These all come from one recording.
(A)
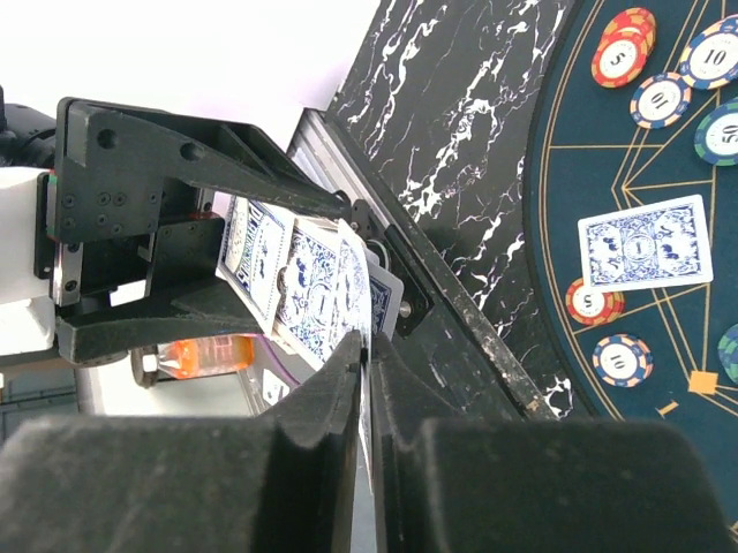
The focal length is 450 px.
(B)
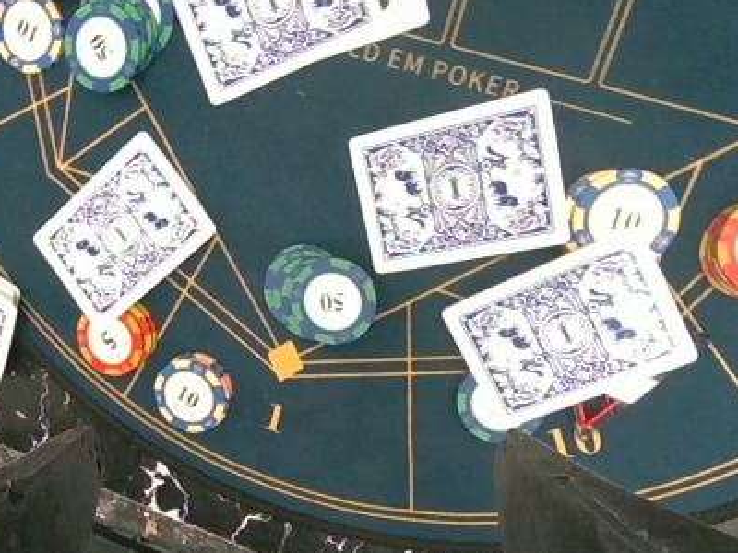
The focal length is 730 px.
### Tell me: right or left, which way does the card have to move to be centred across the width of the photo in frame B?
right

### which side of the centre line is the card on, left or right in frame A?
right

